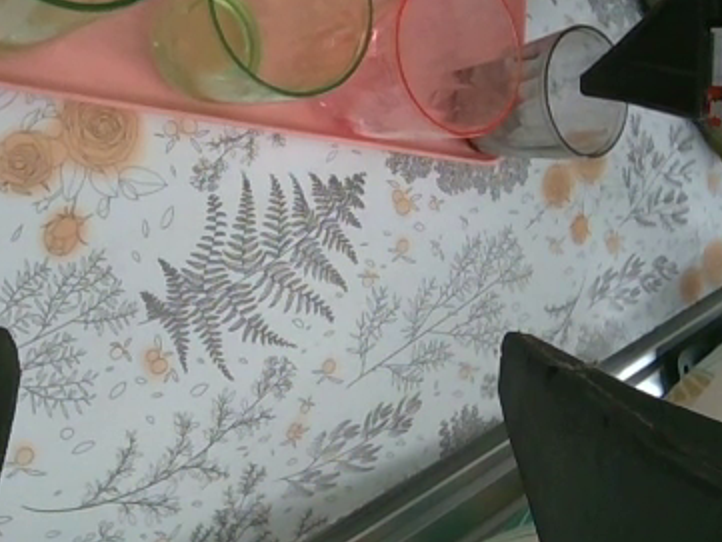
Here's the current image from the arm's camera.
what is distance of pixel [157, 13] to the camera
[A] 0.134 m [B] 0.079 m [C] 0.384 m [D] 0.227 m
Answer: C
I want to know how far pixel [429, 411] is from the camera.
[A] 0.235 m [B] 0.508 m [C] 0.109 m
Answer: B
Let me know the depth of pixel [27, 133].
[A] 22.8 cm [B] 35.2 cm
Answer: B
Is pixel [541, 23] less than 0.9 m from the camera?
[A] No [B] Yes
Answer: B
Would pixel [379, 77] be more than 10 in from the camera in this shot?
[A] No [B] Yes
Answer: B
